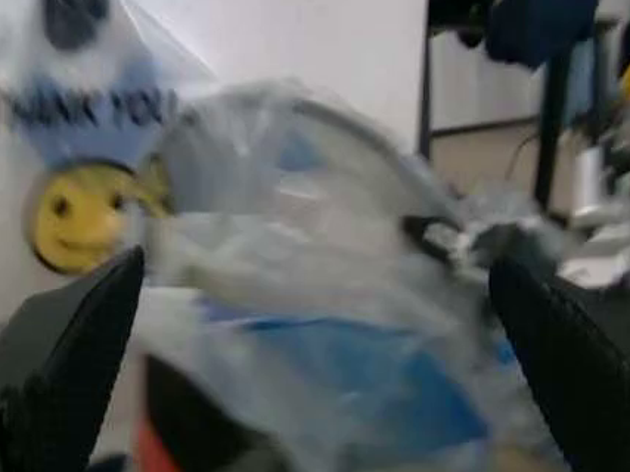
### What depth would a depth sensor at the camera report for the surface at (x=78, y=244)? I need it in cm. Round it. Use a full sentence.
Judging by eye, the surface at (x=78, y=244) is 45 cm from the camera.

### need distance the surface at (x=229, y=56) to the surface at (x=78, y=244)
I need it in cm. Round it. Use a full sentence.
The surface at (x=229, y=56) and the surface at (x=78, y=244) sit about 22 cm from each other.

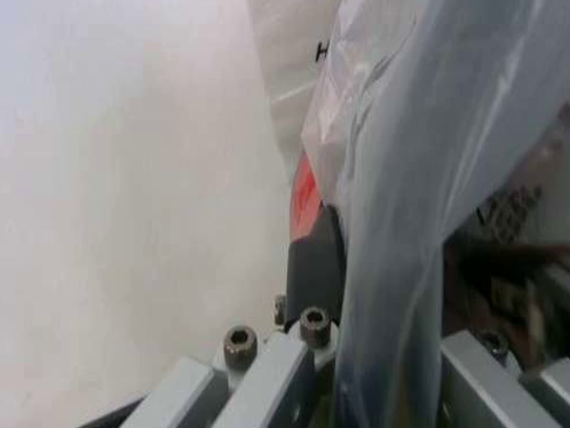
### What depth would a depth sensor at the camera report for the surface at (x=117, y=414)? I need it in cm. Round it. Use a full sentence.
Judging by eye, the surface at (x=117, y=414) is 59 cm from the camera.

### need distance the surface at (x=54, y=331) to the surface at (x=76, y=193)
I need it in cm. Round it. Use a full sentence.
The surface at (x=54, y=331) and the surface at (x=76, y=193) sit about 17 cm from each other.

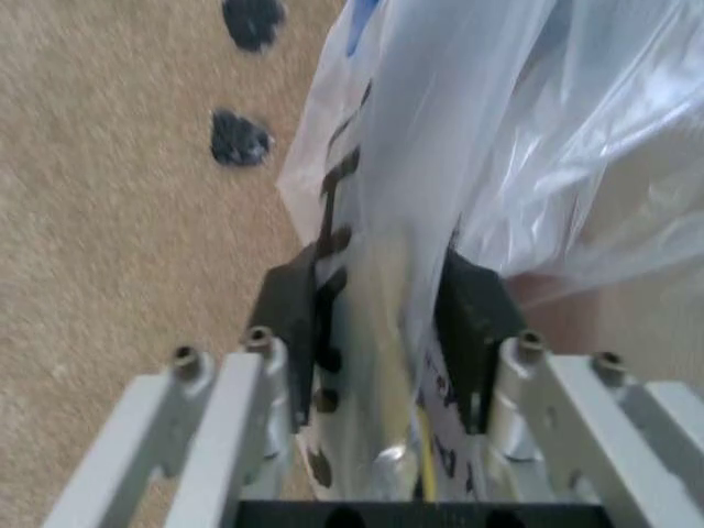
### What depth would a depth sensor at the camera report for the surface at (x=114, y=206)? I need it in cm. Round it. Use a full sentence.
Judging by eye, the surface at (x=114, y=206) is 36 cm from the camera.

### need distance the surface at (x=88, y=245) to the surface at (x=106, y=360)
I need it in cm. Round it. Use a full sentence.
The surface at (x=88, y=245) and the surface at (x=106, y=360) sit about 9 cm from each other.

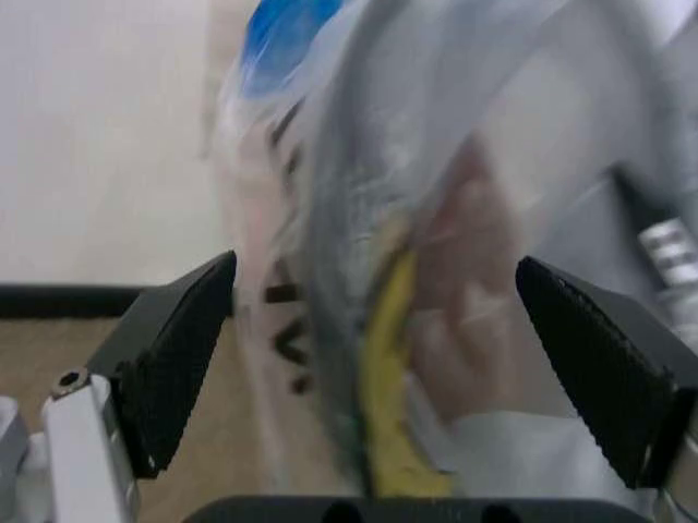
### What depth would a depth sensor at the camera report for the surface at (x=120, y=187)? I need it in cm. Round it. Use a full sentence.
Judging by eye, the surface at (x=120, y=187) is 43 cm from the camera.

### need distance the surface at (x=208, y=423) to the surface at (x=63, y=216)
I need it in cm. Round it. Use a full sentence.
The surface at (x=208, y=423) and the surface at (x=63, y=216) sit about 27 cm from each other.

